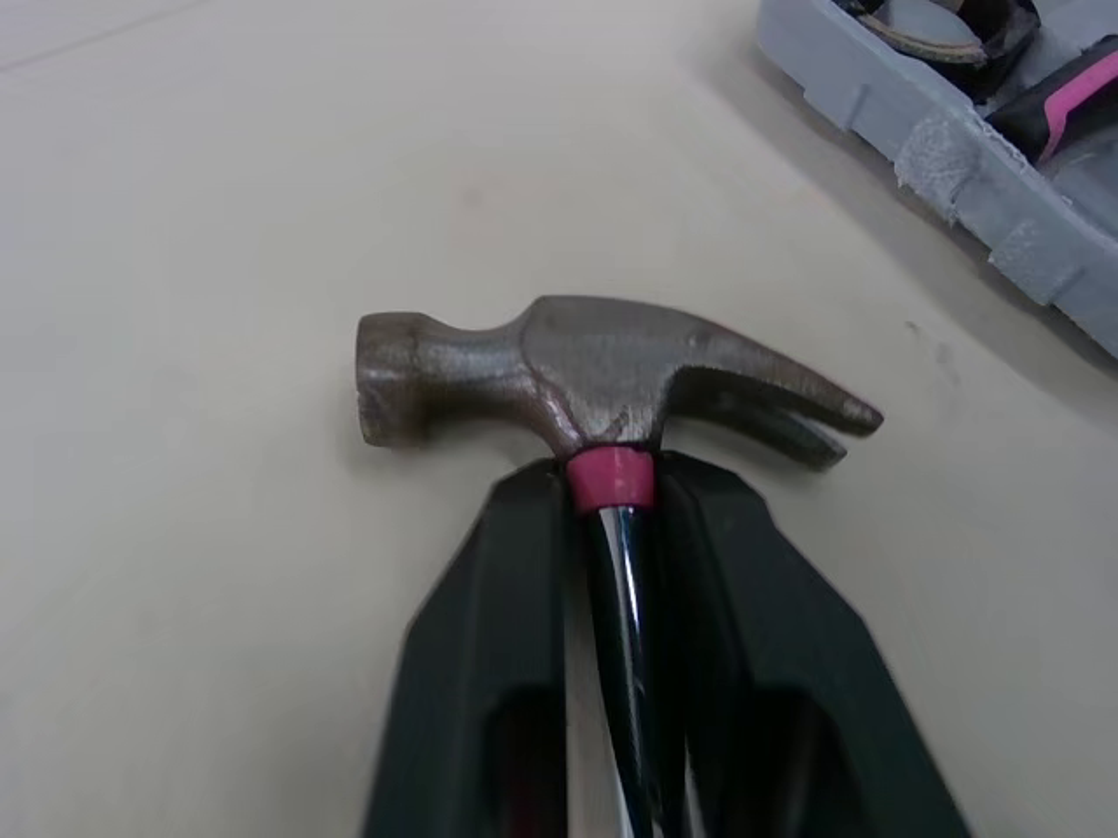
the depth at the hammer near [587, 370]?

9.7 centimetres

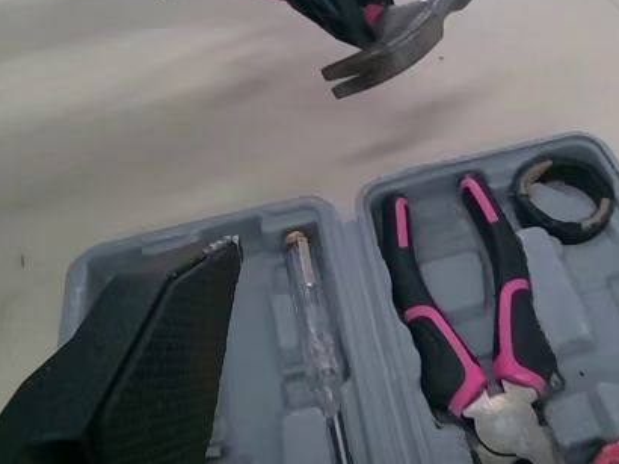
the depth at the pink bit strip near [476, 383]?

21.4 centimetres

